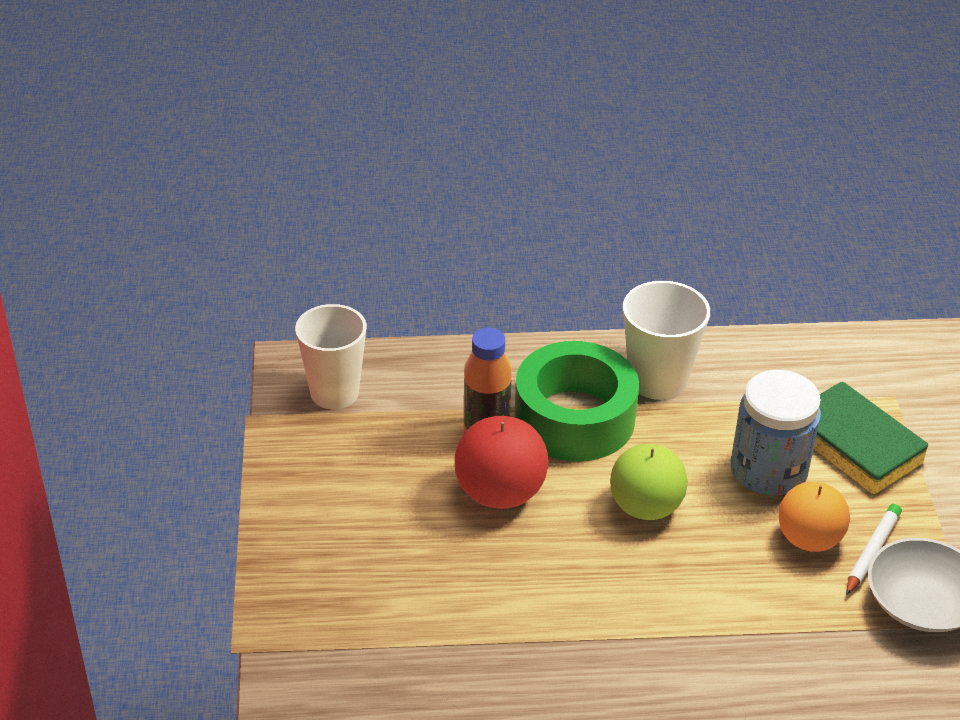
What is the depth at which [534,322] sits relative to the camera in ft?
9.426

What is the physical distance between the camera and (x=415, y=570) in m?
1.468

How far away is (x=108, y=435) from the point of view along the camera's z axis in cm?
265.5

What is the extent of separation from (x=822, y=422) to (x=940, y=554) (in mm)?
176

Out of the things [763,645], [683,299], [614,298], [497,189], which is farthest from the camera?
[497,189]

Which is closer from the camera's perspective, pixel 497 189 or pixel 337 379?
pixel 337 379

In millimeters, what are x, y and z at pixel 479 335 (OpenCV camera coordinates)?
(0, -22, 1522)

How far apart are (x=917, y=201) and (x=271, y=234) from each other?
1.195 m

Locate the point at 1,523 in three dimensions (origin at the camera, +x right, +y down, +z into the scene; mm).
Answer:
(-455, 155, 1609)

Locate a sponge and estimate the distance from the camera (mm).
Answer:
[865,439], 1562 mm

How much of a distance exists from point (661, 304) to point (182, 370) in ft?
4.309

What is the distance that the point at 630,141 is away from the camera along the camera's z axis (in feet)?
10.750

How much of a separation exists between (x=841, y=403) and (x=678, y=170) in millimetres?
1660

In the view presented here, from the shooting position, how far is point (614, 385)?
1599 mm

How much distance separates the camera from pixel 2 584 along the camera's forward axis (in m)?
1.605

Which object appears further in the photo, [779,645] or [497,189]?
[497,189]

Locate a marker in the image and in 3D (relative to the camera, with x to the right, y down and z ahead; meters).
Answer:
(873, 546), at (0.344, 0.163, 1.481)

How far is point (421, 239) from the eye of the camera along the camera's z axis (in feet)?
9.966

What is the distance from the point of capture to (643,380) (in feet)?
5.321
